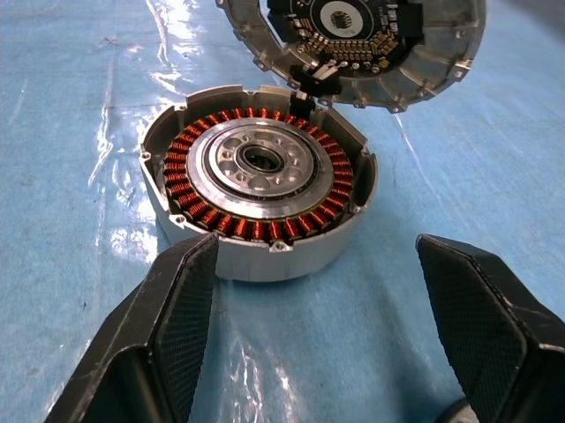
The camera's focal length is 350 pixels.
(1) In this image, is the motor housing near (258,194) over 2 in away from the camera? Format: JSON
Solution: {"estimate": true}
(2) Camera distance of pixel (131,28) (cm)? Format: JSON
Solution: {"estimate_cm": 25.0}
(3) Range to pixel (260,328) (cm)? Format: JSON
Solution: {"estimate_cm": 12.2}
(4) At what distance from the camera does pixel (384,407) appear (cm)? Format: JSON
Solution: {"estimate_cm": 11.0}
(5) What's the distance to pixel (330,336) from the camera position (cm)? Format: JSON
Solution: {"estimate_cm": 12.3}
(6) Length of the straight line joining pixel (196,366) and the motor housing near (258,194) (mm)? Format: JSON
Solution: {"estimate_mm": 66}
